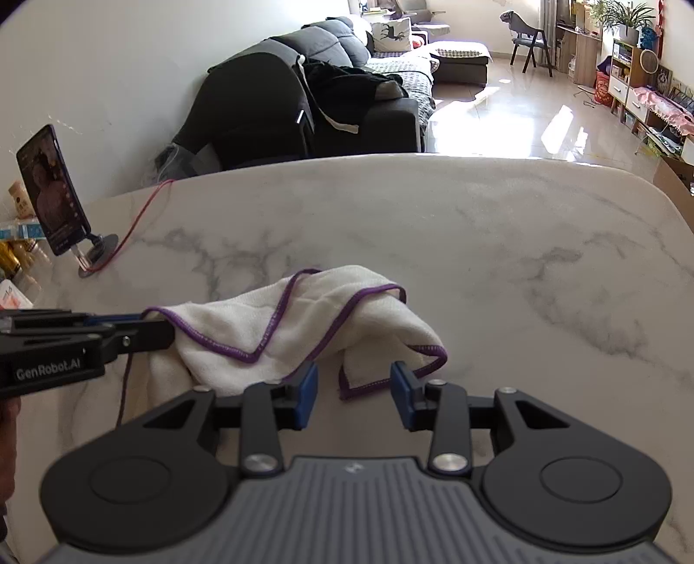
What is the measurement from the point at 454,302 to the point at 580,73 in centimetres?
436.7

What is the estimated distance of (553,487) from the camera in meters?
0.042

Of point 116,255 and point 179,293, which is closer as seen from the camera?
point 179,293

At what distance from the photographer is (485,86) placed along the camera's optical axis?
2517 millimetres

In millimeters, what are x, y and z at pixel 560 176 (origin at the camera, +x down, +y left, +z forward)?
(-127, -227, 295)

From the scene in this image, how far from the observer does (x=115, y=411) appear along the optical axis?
7.98 inches

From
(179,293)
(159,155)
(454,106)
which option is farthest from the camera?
(454,106)

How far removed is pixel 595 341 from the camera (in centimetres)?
18.0

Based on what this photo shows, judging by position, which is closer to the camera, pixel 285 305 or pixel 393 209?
pixel 285 305

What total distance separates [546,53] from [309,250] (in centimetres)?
441.3

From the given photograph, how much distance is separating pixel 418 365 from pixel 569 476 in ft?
0.487

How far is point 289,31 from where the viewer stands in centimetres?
158.6

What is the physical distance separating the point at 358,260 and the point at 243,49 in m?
1.595

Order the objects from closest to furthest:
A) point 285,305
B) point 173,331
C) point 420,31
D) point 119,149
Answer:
point 173,331 < point 285,305 < point 119,149 < point 420,31

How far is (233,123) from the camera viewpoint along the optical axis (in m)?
0.954

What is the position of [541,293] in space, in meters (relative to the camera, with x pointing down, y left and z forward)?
(0.002, -0.137, 0.213)

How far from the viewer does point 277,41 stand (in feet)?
4.280

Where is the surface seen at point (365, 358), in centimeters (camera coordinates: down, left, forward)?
(4.2, -0.5, 19.6)

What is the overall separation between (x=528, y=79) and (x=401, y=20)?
64.55 inches

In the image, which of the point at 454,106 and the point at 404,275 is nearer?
the point at 404,275

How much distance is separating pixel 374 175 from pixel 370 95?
833mm

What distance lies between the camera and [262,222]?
0.319m

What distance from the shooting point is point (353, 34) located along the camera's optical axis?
2.159 metres
